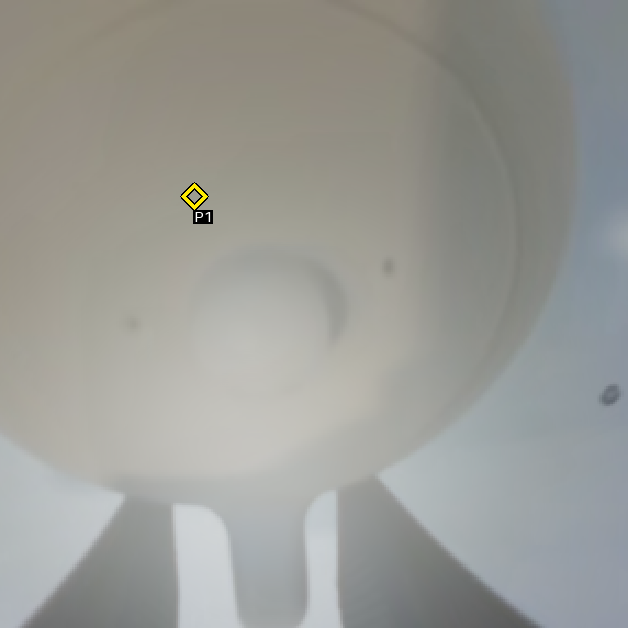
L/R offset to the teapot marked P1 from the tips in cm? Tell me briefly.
About 0.6 centimetres to the left, I think.
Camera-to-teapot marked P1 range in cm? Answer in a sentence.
The camera is 8.8 centimetres from the teapot marked P1.
